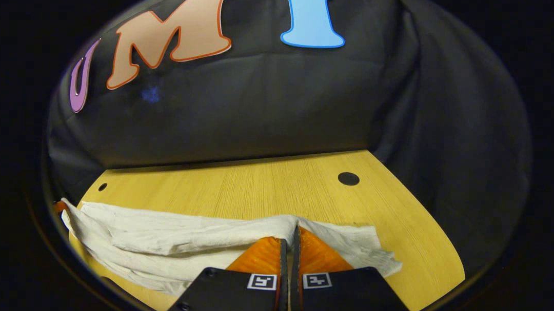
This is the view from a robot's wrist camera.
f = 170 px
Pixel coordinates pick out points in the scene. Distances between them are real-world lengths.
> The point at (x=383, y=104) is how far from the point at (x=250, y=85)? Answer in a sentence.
In the real scene, the point at (x=250, y=85) and the point at (x=383, y=104) are separated by 39 cm, point to point.
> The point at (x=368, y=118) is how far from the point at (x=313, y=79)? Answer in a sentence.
In the real scene, the point at (x=313, y=79) and the point at (x=368, y=118) are separated by 22 cm, point to point.
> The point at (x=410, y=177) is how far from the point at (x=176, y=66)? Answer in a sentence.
In the real scene, the point at (x=176, y=66) and the point at (x=410, y=177) are separated by 92 cm, point to point.
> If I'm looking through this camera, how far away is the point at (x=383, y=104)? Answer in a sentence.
The estimated depth of the point at (x=383, y=104) from the camera is 40 cm.
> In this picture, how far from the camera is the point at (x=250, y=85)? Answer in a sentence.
From the look of it, the point at (x=250, y=85) is 34 cm from the camera.
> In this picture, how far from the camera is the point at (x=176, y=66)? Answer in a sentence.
The distance between the camera and the point at (x=176, y=66) comes out to 27 cm.
